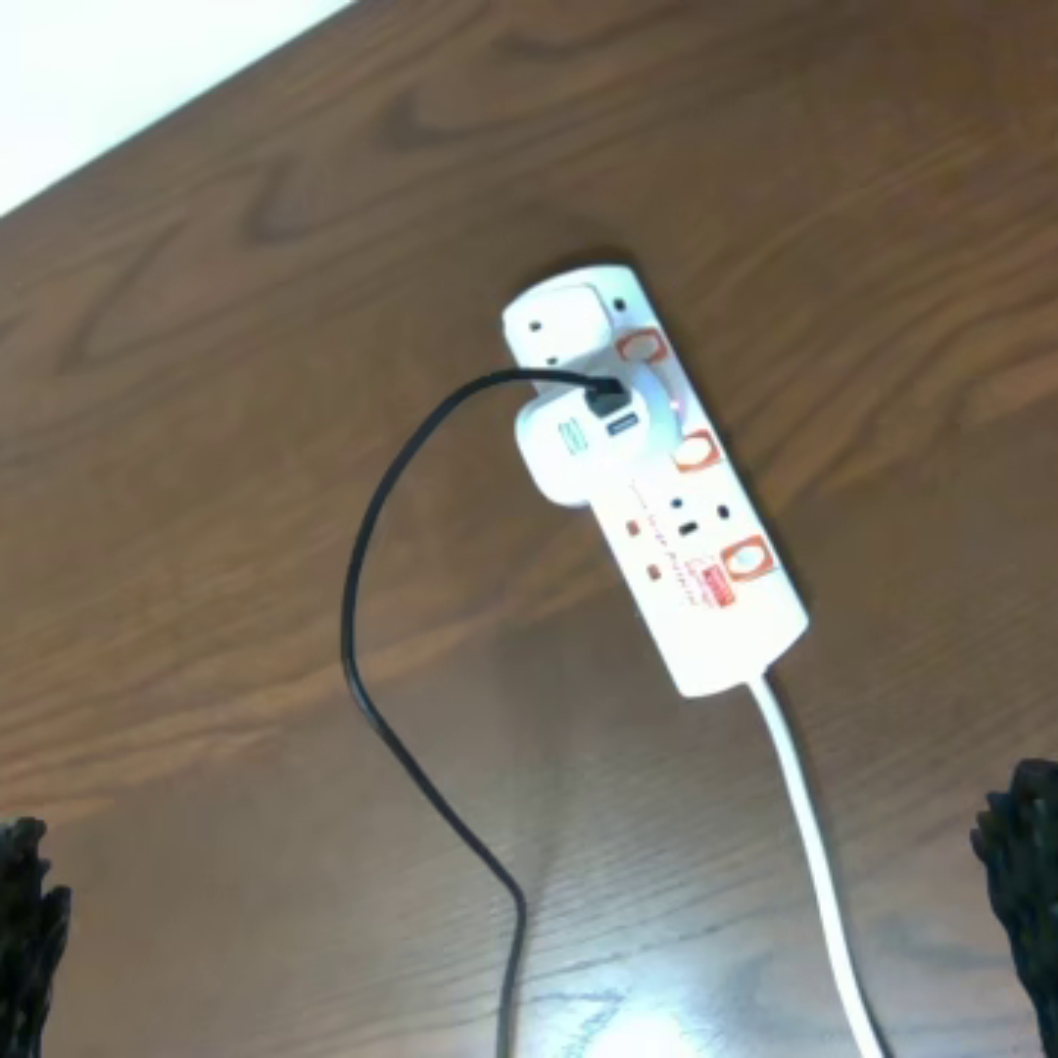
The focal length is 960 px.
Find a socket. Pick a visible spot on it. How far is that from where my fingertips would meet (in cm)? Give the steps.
Where the fingertips would meet: at (480, 875), depth ≈ 9.5 cm
Socket: at (683, 527), depth ≈ 43.0 cm
Ahead = object depth − fingertip depth = 43.0 − 9.5 = 33.5 cm
Right of the fingertips ≈ 9.1 cm
Down from the fingertips ≈ -3.4 cm
Straight-line distance = √(ahead² + right² + down²) = √(33.5² + 9.1² + (-3.4)²) = 34.9 cm
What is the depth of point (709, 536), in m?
0.428
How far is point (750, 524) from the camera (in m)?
0.429
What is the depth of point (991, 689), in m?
0.417
